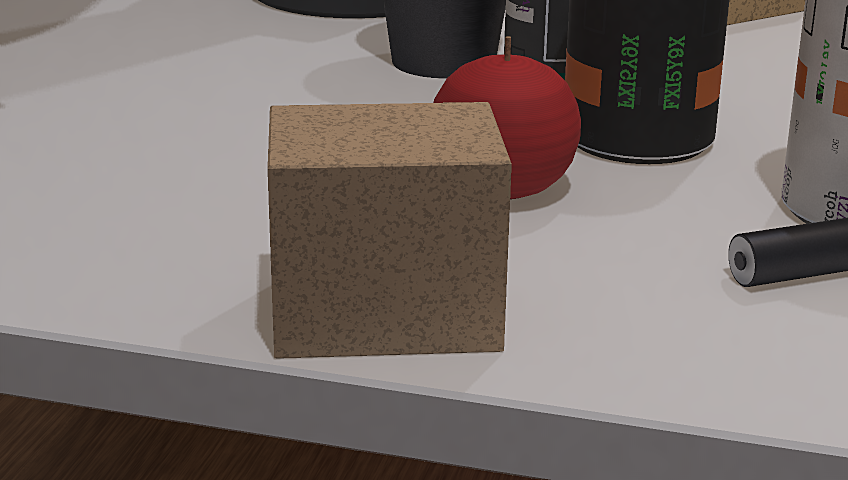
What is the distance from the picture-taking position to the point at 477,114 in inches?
20.78

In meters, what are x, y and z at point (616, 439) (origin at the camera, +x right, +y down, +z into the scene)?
(0.064, 0.066, 0.481)

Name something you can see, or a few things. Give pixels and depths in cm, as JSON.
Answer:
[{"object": "box", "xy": [387, 229], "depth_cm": 49.3}]

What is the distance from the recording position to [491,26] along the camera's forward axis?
78.9 centimetres

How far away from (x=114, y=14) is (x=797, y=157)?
0.461m

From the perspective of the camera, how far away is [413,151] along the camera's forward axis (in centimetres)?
49.4

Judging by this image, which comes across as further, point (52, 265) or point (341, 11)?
point (341, 11)

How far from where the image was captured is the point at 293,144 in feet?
1.635

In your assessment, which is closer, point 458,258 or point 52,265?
point 458,258

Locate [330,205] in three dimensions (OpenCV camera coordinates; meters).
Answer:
(-0.031, -0.012, 0.487)

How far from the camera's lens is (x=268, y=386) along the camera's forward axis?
1.670ft

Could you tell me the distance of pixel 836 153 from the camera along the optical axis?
0.595 meters

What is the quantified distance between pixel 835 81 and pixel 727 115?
0.523 ft

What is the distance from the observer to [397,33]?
792 millimetres

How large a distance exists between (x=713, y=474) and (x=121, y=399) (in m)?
0.212

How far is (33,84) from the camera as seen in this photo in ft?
2.544

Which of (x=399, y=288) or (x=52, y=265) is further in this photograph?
(x=52, y=265)

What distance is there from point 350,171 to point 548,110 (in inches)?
5.98
